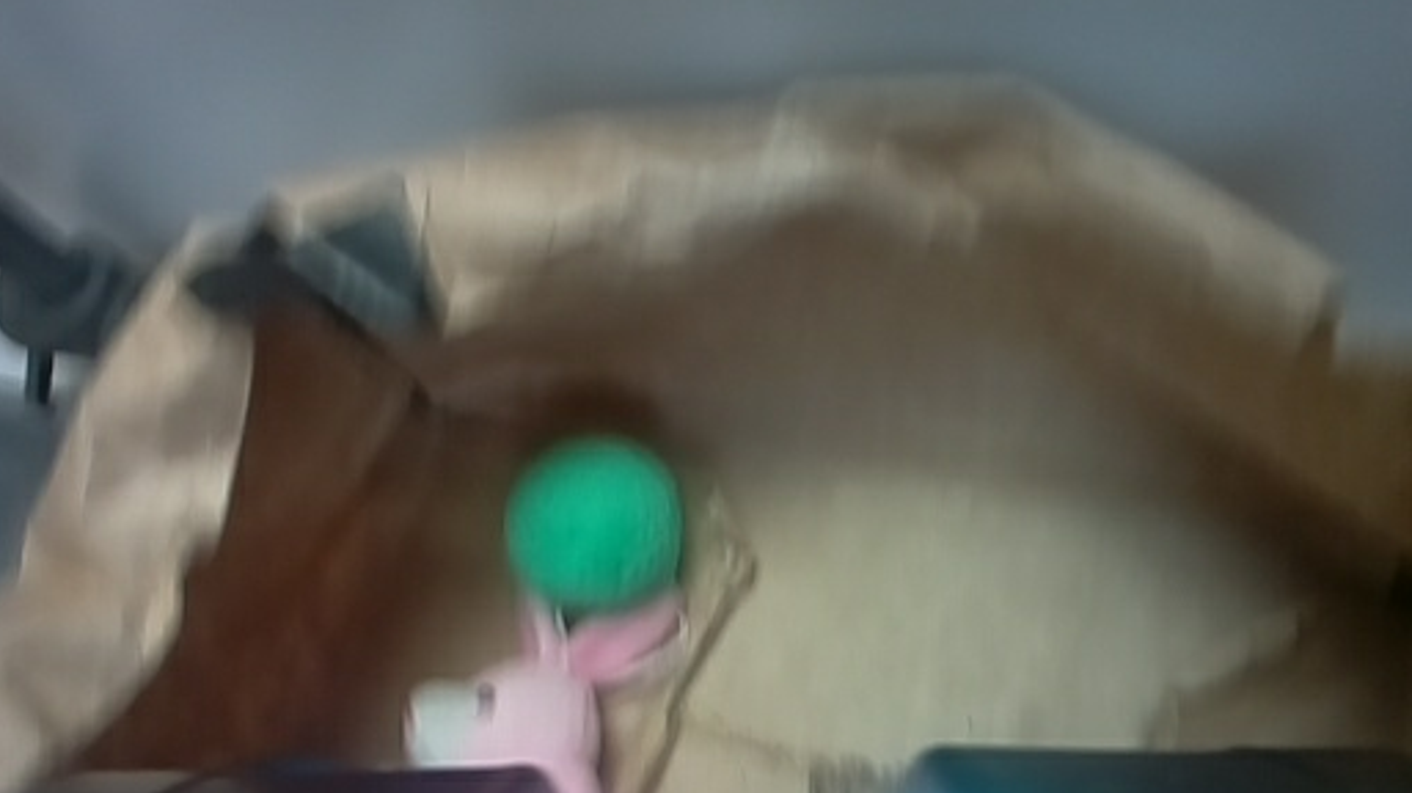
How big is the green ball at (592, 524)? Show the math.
Actual size ≈ 3.7 cm
Endpoints: (507, 524), (681, 524)
Apparent size = 681 - 507 = 174 px
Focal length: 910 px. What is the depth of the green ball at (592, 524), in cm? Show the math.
Depth = focal length × actual size / apparent size = 910 × 3.7 / 174 = 19.4 cm
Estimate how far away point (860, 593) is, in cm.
21.1
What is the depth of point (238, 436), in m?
0.141
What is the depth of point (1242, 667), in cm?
18.6
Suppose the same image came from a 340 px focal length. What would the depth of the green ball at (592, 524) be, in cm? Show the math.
Depth = focal length × actual size / apparent size = 340 × 3.7 / 174 = 7.2 cm
